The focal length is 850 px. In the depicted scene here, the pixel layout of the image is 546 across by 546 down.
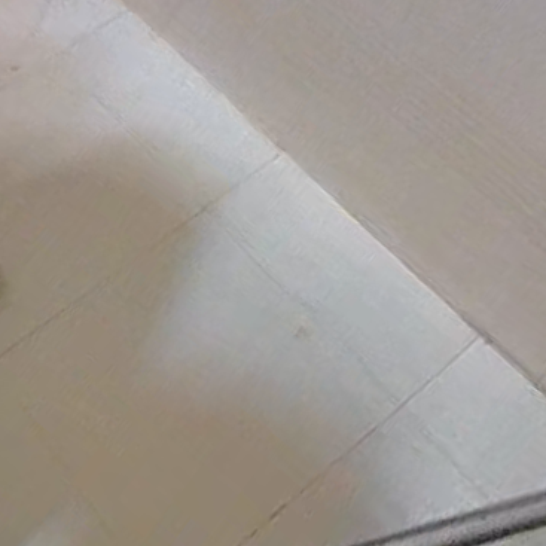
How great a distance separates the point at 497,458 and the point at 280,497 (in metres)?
0.215

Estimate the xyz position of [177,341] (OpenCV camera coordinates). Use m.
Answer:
(-0.106, 0.075, 0.938)

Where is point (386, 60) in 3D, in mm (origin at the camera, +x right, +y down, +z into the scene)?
(101, -193, 780)

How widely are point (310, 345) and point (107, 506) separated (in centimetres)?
26.9

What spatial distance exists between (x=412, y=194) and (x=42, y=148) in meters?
0.460

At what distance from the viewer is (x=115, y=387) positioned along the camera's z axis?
92.7cm

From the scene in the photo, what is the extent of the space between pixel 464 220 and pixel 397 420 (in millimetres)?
214

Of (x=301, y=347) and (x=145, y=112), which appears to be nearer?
(x=301, y=347)

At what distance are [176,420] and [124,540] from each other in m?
0.133

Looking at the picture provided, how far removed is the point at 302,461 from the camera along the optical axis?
89.2 centimetres

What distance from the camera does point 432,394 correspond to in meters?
0.889

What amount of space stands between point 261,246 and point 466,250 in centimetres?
22.7

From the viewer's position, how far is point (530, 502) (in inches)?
19.70

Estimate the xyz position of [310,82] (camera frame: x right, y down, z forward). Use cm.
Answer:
(3.8, -19.9, 89.1)

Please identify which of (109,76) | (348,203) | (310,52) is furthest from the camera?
(109,76)

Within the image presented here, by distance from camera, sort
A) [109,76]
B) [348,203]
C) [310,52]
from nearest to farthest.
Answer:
[310,52] → [348,203] → [109,76]

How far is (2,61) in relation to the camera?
3.481 feet

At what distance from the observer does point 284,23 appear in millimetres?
868

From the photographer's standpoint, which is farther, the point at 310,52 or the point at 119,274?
the point at 119,274

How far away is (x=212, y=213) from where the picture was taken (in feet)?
3.207

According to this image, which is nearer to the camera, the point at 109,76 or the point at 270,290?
the point at 270,290

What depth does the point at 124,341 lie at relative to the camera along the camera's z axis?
0.944 m

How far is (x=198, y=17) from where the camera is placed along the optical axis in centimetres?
97.6
